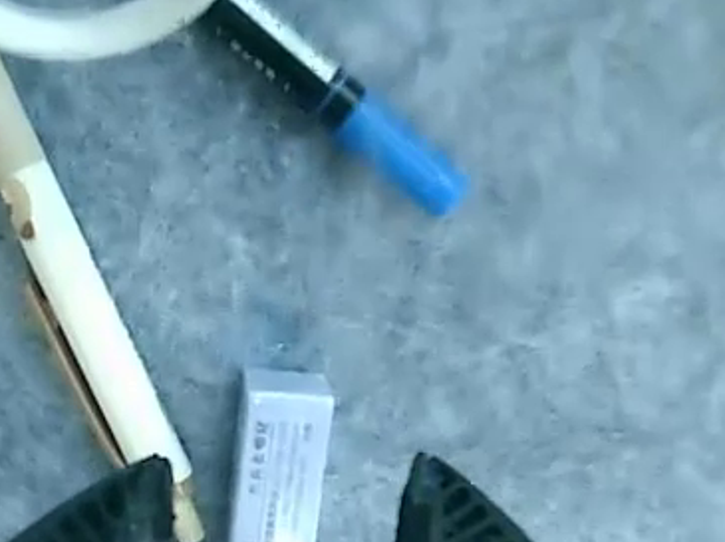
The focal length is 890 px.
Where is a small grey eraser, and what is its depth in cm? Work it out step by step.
Location: (275, 533)
Endpoints: (228, 529), (317, 539)
Span in pixels = √((317 - 228)² + (539 - 529)²) = 90 px
Physical span ≈ 1.7 cm
Depth = focal length × physical span / span in pixels = 890 × 1.7 / 90 = 16.8 cm
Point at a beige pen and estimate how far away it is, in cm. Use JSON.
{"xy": [42, 259], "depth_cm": 16.3}
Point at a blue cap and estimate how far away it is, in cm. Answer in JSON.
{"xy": [402, 159], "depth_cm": 16.2}
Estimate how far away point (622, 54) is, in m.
0.17
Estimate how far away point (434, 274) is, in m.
0.17
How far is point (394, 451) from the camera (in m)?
0.18
